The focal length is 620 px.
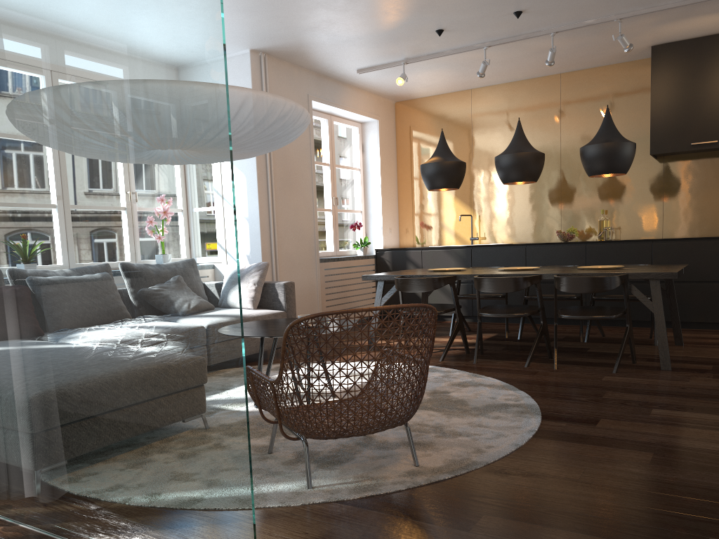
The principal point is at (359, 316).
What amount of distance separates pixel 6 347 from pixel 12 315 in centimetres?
12

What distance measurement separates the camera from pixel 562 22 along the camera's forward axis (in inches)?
211

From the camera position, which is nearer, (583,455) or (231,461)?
(231,461)

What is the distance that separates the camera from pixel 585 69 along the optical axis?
691 centimetres

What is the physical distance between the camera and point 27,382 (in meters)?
2.10

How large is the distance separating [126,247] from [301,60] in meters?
5.01

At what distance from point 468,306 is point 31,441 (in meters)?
5.65

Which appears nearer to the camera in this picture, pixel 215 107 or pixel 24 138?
pixel 215 107

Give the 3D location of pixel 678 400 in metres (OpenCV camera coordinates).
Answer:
(1.81, 0.48, 3.52)

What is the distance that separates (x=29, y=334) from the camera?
6.75 ft

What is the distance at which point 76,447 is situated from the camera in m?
1.99

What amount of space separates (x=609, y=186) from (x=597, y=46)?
1.52 metres

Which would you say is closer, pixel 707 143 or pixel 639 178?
pixel 707 143

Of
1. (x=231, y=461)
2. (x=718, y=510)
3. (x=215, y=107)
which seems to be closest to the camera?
(x=215, y=107)

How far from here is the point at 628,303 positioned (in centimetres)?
440

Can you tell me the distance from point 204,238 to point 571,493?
1.63 meters

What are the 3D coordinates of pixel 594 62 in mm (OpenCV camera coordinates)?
(2524, -2724, 6673)

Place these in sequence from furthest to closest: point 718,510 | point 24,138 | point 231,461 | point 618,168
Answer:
point 618,168 → point 718,510 → point 24,138 → point 231,461

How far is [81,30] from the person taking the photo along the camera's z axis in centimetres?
174

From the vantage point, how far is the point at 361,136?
794 centimetres

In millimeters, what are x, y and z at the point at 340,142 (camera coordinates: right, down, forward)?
(-1685, -15199, 54196)

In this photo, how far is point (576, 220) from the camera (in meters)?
7.15

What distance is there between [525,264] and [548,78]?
7.23 ft
